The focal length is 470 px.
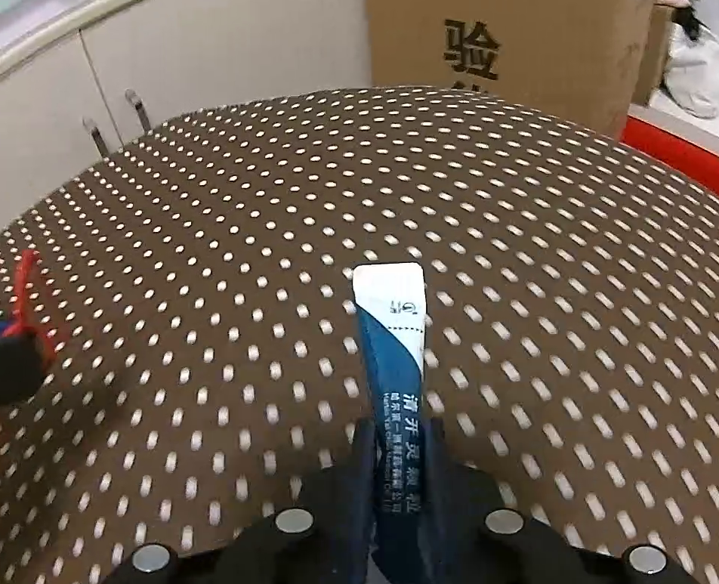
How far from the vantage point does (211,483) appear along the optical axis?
129 mm

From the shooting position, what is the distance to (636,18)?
58.2 cm

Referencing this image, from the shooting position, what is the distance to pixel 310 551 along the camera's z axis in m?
0.072

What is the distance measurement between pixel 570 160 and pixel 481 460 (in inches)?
6.36

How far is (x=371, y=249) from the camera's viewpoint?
0.184 metres

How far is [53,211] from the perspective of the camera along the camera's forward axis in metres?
0.243

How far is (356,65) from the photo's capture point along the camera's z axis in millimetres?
839

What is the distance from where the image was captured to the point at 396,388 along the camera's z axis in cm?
12.7

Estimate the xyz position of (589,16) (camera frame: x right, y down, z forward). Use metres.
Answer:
(0.314, -0.398, 0.515)

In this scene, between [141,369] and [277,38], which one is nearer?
[141,369]

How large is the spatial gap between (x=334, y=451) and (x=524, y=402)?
60 mm

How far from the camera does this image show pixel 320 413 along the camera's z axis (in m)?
0.141

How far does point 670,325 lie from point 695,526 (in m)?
0.076

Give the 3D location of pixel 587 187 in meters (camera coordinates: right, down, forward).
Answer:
(0.107, -0.051, 0.198)

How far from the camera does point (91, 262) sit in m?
0.206

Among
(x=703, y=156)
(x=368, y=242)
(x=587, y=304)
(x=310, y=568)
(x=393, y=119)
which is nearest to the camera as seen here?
(x=310, y=568)

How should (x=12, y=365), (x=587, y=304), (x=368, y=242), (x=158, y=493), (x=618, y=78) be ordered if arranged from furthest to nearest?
(x=618, y=78) > (x=368, y=242) > (x=587, y=304) > (x=158, y=493) > (x=12, y=365)

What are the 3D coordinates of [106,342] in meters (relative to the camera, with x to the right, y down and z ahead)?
(-0.104, 0.019, 0.170)

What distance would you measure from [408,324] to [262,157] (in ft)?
0.480

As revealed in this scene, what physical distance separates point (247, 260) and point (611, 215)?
159 mm

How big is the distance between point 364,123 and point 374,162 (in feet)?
0.135

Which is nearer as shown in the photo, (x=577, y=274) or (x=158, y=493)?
(x=158, y=493)

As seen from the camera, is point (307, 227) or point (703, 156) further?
point (703, 156)
